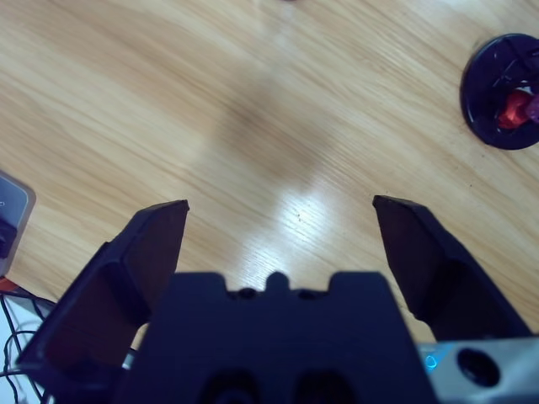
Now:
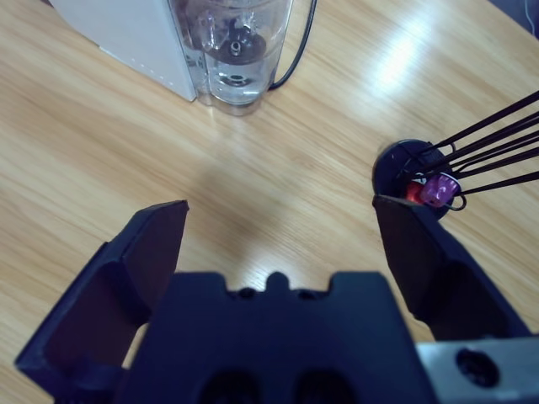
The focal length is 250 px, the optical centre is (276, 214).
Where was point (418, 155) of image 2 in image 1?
[527, 55]
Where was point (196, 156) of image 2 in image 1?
[239, 59]
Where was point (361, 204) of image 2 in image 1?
[442, 120]
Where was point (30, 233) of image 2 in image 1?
[77, 153]
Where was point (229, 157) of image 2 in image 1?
[278, 60]
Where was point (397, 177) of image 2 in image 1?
[493, 85]
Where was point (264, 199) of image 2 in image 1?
[319, 114]
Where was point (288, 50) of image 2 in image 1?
out of view
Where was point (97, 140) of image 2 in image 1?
[127, 43]
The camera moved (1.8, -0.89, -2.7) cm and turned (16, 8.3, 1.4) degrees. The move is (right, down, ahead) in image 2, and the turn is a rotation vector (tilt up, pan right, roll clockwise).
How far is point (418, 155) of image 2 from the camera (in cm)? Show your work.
Same point in image 1: (527, 55)
Lens distortion: too large to triangulate
Depth: about 31.1 cm
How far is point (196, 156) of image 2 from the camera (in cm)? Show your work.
Same point in image 1: (239, 59)
Lens distortion: small
Corrected for the turn = (239, 59) rotated by (-16, -8.3, -1.4) degrees = (205, 141)
Disparity in y = 141 - 156 = -15 px
Pixels from centre = 141 - 214 = -73 px
Depth = (focal length * move down - pixels from centre * move ahead) / disparity = (250 * (-0.89) - (-73) * (-2.7)) / (-15) = (-222.5 - 197.1) / (-15) = -419.6 / (-15) = 28.0 cm
